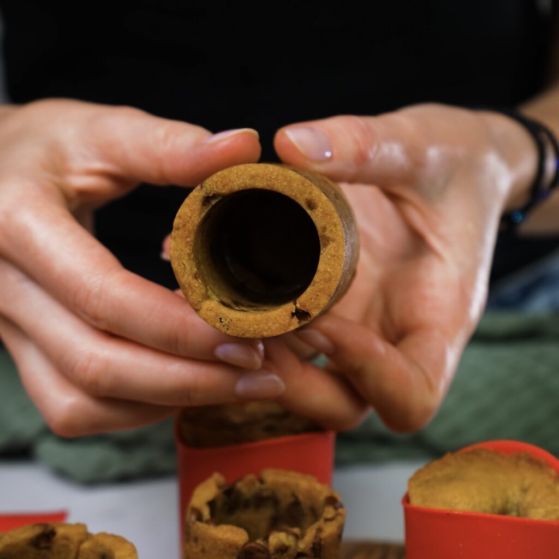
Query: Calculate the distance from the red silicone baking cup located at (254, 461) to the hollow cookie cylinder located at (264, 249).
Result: 9.2 centimetres
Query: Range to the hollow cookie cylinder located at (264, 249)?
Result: 35.0 centimetres
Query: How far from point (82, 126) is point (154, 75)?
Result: 11.3 centimetres
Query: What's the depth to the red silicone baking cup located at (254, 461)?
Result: 40.6 centimetres
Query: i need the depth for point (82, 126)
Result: 41.9 centimetres
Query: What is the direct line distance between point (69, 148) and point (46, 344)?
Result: 7.4 centimetres
